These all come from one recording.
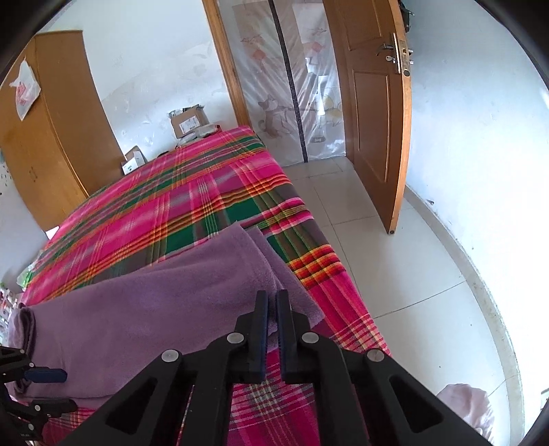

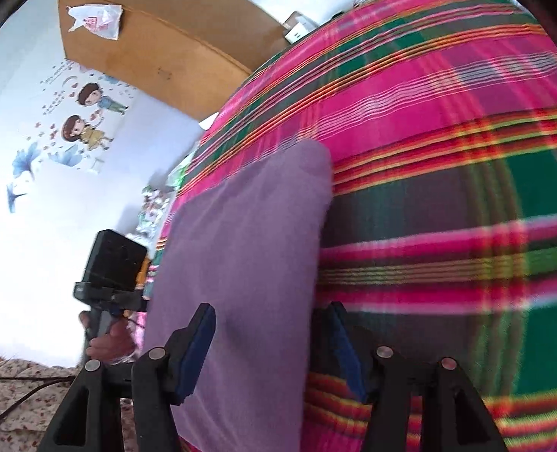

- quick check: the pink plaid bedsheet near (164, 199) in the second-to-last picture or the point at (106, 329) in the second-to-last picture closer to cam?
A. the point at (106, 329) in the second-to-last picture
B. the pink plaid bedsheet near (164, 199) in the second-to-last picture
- A
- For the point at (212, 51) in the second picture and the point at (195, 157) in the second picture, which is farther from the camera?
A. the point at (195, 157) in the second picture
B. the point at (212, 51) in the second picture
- B
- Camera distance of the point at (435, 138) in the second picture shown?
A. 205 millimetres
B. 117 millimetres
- B
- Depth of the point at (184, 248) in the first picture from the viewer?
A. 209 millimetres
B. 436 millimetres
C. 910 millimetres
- A
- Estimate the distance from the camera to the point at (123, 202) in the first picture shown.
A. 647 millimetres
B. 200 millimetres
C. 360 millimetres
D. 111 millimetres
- C
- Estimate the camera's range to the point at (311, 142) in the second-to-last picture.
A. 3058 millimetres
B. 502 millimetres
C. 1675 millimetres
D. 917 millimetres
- C
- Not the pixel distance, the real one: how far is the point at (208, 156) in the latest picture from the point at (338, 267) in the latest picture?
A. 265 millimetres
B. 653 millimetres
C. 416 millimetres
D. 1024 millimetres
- C
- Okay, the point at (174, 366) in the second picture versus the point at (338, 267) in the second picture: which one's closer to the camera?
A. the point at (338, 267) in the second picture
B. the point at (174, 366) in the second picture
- B
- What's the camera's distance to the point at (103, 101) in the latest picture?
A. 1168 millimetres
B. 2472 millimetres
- A
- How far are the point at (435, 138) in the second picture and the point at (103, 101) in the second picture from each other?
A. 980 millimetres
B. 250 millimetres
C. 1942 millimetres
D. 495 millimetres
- C
